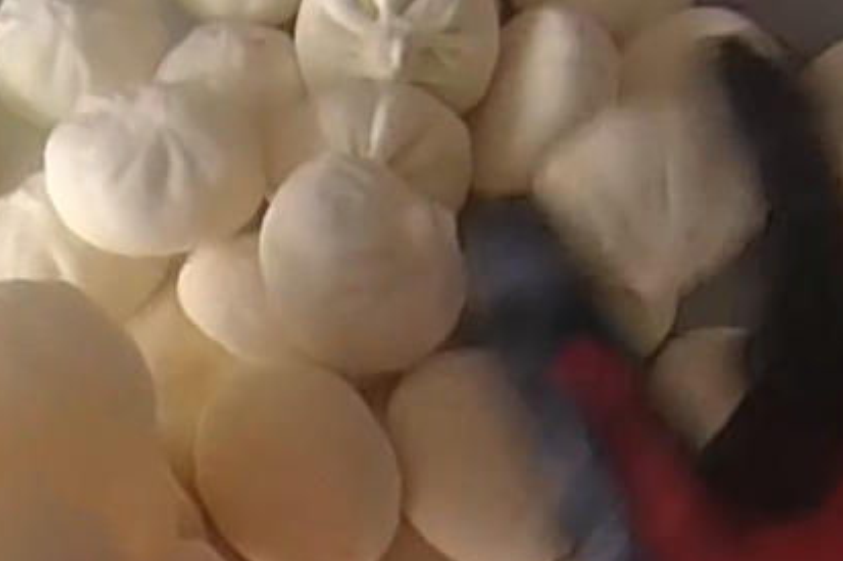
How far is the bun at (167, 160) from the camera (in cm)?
47.0
